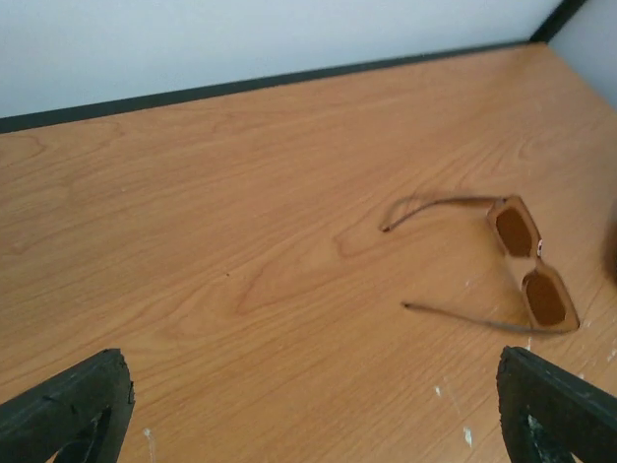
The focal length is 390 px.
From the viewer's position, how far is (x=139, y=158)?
32.4 cm

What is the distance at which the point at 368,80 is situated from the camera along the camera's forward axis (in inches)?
19.35

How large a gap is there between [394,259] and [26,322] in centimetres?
28.5

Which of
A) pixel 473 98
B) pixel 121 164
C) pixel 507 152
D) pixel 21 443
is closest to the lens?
pixel 21 443

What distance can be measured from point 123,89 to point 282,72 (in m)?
0.19

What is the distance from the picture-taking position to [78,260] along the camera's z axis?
0.875 feet

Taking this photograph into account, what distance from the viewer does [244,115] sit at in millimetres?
388

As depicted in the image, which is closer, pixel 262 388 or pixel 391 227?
pixel 262 388

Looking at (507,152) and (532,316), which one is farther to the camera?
(507,152)

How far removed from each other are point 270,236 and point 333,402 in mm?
138

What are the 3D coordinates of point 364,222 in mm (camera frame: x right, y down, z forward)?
(54, -9, 370)

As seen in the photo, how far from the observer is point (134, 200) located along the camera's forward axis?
0.994 feet

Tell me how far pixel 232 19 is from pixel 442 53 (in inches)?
16.04

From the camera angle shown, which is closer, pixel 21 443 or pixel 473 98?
pixel 21 443

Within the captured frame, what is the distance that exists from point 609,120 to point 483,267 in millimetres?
503

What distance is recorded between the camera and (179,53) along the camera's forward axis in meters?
0.37

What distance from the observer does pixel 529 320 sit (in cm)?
37.4

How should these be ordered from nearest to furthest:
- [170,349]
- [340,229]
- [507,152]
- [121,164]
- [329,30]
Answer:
[170,349]
[121,164]
[340,229]
[329,30]
[507,152]

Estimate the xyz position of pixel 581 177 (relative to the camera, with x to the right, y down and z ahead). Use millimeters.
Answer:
(388, -76, 544)

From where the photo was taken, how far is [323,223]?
0.35 m

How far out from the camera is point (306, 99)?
1.416 feet

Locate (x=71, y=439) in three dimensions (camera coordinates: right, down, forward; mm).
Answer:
(-49, 43, 78)

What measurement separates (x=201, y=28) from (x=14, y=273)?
260 mm
